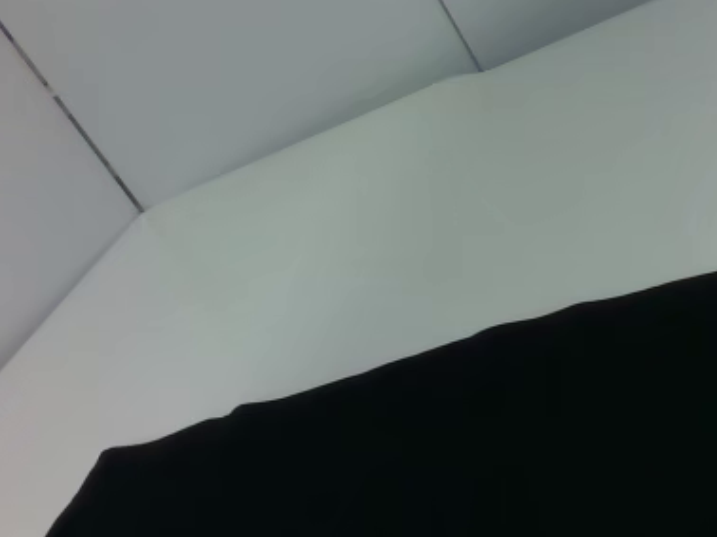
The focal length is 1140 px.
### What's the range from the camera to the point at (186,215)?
43.1 in

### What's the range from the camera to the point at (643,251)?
22.8 in

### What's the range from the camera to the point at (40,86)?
43.7 in

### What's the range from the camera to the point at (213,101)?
42.5 in

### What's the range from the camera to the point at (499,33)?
38.1 in

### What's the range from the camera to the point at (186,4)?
40.5 in

